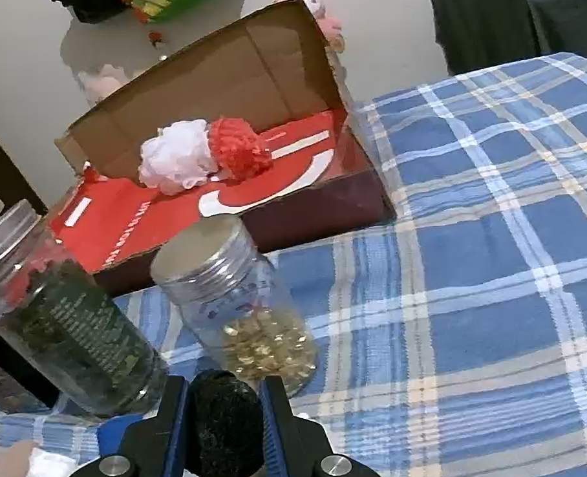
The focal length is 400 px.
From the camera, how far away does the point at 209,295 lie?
0.453 feet

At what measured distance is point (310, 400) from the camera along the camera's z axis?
16.2cm

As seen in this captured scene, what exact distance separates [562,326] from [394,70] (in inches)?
51.10

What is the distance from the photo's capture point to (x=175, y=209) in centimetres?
40.4

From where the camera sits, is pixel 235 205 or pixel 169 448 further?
pixel 235 205

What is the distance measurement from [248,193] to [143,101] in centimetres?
22.0

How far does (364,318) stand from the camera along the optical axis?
18.7 cm

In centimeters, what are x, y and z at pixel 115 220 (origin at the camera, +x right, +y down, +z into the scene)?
(-21.5, -2.5, 45.4)

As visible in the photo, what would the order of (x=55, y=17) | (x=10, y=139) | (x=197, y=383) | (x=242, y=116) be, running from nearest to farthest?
(x=197, y=383) < (x=242, y=116) < (x=55, y=17) < (x=10, y=139)

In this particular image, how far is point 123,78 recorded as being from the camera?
129.5 cm

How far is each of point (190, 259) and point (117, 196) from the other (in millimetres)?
401

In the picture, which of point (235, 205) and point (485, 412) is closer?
point (485, 412)

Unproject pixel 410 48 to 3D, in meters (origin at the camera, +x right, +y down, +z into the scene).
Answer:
(0.415, -0.640, 1.203)

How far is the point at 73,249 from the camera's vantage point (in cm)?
39.7

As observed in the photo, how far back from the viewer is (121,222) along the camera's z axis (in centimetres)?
45.2

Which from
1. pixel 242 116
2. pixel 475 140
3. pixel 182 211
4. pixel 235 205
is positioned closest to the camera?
pixel 475 140

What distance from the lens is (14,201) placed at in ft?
4.829

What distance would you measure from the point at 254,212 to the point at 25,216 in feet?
0.416

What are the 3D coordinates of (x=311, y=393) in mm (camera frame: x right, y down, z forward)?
(10, 67, 164)

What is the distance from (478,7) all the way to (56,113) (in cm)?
153.6

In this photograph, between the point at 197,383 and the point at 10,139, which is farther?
the point at 10,139

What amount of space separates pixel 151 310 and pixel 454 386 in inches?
7.97

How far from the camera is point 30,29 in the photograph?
1.162m
